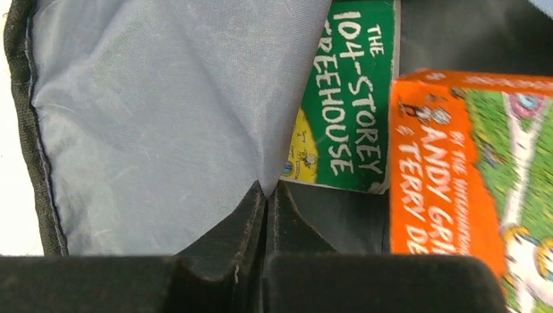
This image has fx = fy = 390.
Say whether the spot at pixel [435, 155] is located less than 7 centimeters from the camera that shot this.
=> no
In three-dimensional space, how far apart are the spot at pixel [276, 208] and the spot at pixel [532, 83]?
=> ~102 millimeters
